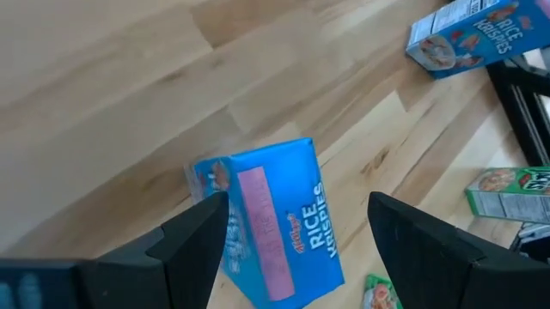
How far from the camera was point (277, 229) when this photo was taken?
4.44 inches

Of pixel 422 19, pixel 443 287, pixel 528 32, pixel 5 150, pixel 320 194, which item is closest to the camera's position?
pixel 443 287

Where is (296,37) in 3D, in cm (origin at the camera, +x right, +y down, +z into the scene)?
(1.9, -11.8, 27.4)

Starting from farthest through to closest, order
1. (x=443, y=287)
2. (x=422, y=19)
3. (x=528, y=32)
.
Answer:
1. (x=422, y=19)
2. (x=528, y=32)
3. (x=443, y=287)

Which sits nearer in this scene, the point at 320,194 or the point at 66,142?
the point at 320,194

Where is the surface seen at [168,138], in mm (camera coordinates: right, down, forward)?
(-83, -14, 215)

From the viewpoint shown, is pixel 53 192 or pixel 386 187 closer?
pixel 53 192

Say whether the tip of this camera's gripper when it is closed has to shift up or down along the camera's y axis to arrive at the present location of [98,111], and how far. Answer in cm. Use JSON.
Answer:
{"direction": "up", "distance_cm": 5.1}

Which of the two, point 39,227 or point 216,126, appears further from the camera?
point 216,126

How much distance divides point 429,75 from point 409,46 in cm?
5.5

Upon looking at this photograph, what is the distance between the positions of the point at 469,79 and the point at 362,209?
0.286m

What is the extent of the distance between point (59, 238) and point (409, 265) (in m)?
0.208

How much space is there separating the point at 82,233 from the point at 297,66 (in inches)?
8.85

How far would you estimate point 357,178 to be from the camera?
0.298 m

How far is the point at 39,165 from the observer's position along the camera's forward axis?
0.178 m

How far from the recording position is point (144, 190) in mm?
205

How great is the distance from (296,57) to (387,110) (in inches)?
5.08

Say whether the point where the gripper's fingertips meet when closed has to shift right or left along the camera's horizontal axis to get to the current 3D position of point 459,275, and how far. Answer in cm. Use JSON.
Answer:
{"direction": "right", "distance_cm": 3.0}

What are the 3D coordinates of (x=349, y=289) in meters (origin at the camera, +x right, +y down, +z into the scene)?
(0.075, 0.137, 0.285)

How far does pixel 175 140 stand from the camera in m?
0.217

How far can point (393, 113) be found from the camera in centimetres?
33.0

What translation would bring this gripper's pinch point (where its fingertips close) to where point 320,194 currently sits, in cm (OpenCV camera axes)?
(0.9, -0.2, 1.4)

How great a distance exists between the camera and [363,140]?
30.6cm

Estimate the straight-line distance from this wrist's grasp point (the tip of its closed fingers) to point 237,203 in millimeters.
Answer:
27

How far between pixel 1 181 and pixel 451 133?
466 millimetres

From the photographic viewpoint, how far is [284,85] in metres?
0.265

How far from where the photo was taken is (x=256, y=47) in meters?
0.254
